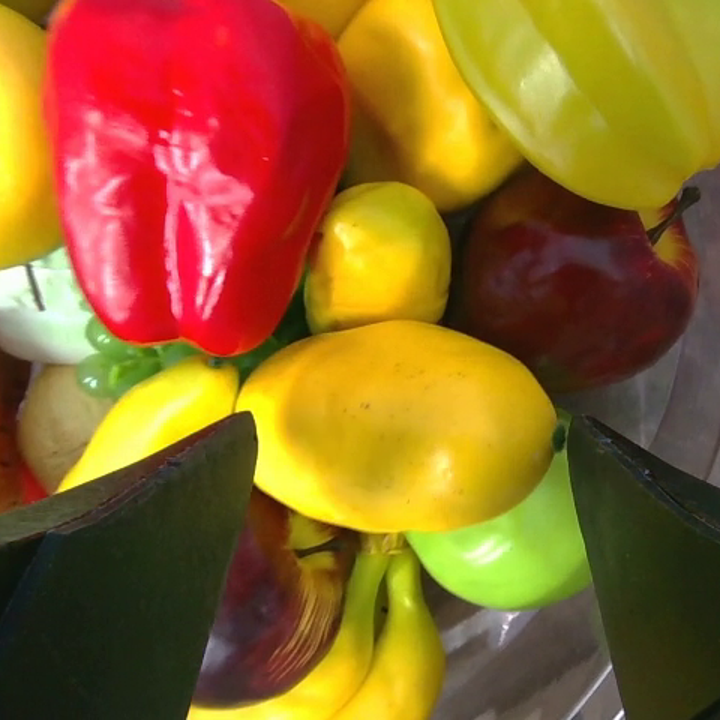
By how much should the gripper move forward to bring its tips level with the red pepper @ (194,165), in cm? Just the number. 3.5
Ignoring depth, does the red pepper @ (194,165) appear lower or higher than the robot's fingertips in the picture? higher
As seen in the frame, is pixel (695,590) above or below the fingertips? below
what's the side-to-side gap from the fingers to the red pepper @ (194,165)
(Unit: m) 0.048 to the left
